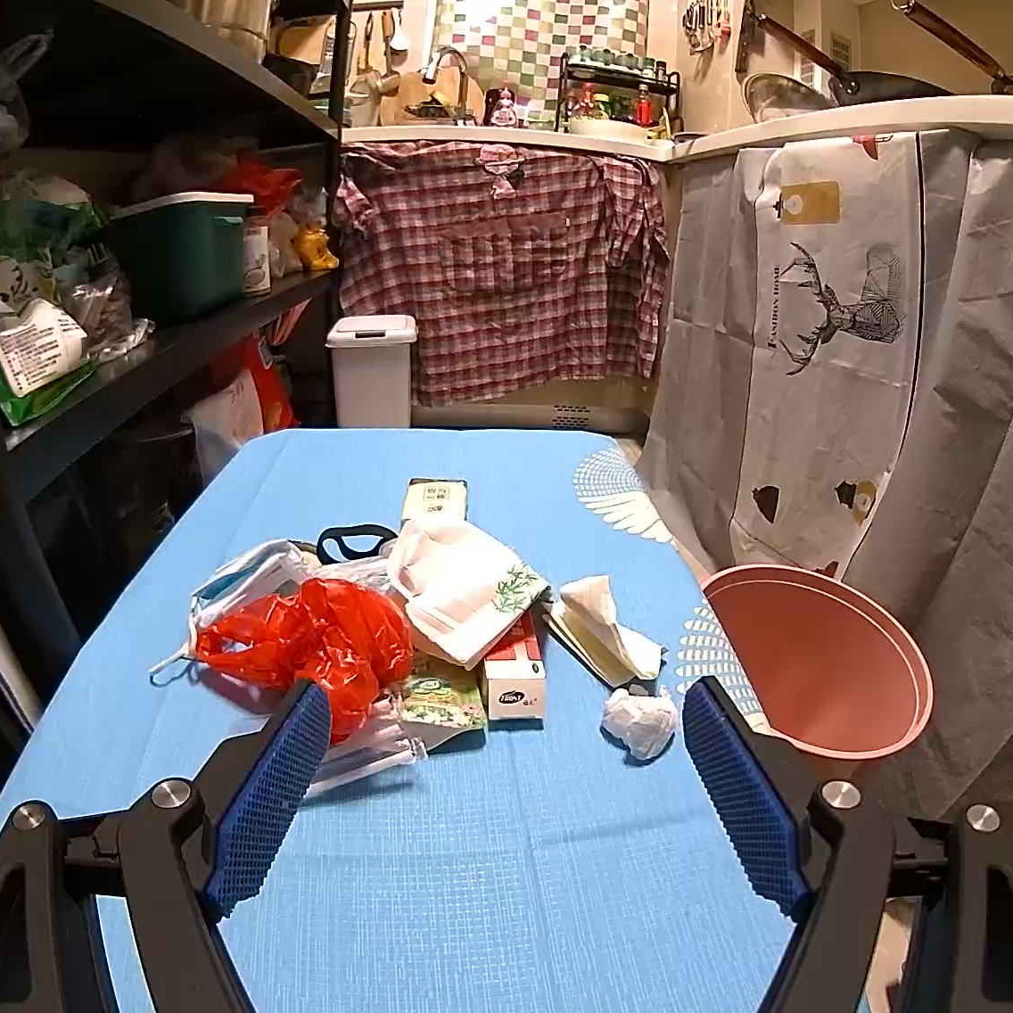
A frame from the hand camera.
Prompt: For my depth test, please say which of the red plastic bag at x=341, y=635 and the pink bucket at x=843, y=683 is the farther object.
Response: The pink bucket

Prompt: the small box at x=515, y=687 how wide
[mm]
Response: ~35 millimetres

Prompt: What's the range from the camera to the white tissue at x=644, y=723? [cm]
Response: ~27.8 centimetres

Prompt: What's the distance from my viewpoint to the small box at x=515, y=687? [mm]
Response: ~304 millimetres

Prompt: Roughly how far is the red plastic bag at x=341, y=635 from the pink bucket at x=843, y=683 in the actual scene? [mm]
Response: ~517 millimetres

